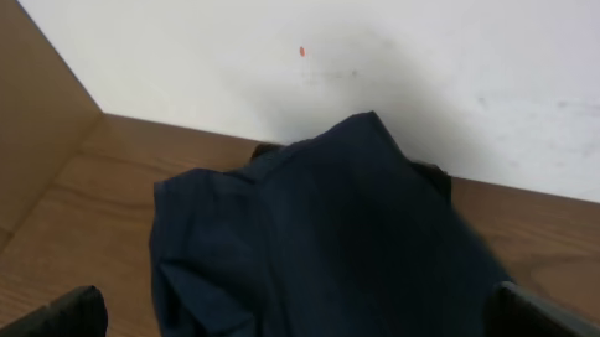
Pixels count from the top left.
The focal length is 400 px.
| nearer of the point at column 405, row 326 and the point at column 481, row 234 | point at column 405, row 326 |
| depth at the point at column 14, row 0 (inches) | 17.5 |
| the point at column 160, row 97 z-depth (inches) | 21.2 |
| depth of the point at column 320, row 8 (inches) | 13.9 |
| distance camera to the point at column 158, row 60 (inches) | 18.6 |
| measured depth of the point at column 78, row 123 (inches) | 22.7 |
